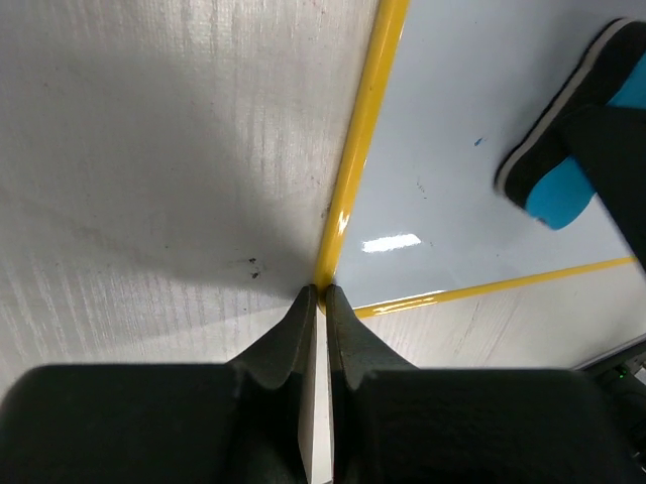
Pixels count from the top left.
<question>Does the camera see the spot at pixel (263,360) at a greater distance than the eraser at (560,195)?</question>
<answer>Nope.</answer>
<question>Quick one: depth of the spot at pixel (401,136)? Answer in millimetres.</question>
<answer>~126 mm.</answer>
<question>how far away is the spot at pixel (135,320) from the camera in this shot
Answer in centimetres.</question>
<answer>~12.8 cm.</answer>
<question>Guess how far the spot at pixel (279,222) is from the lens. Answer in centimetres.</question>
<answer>~12.8 cm.</answer>
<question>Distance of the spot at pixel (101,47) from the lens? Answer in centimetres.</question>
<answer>~8.2 cm.</answer>
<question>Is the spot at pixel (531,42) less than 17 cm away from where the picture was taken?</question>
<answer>Yep.</answer>
